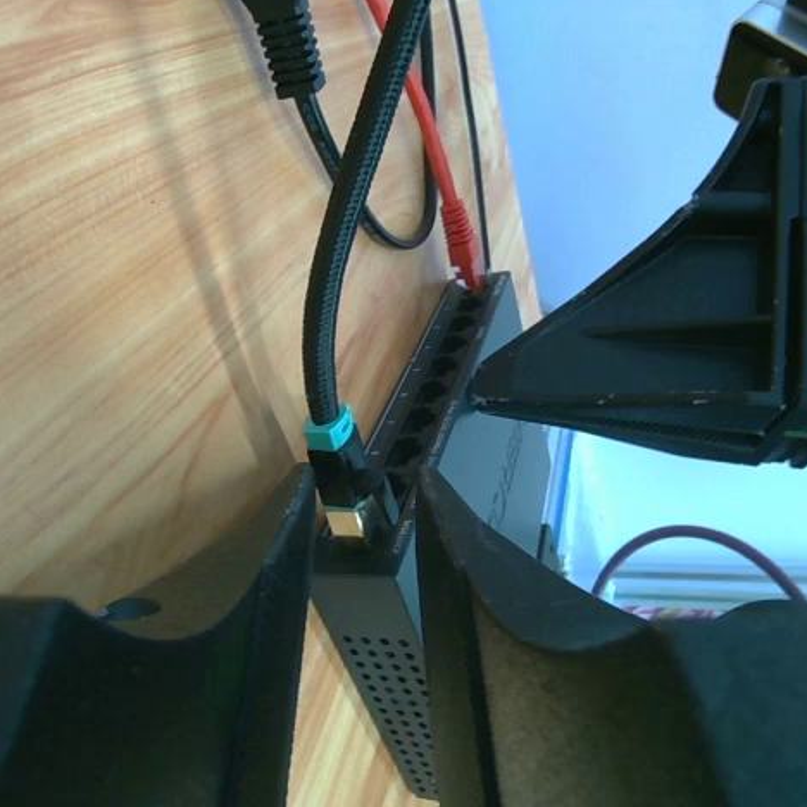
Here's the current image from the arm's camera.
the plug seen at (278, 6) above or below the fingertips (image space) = above
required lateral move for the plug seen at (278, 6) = left
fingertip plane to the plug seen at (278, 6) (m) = 0.076
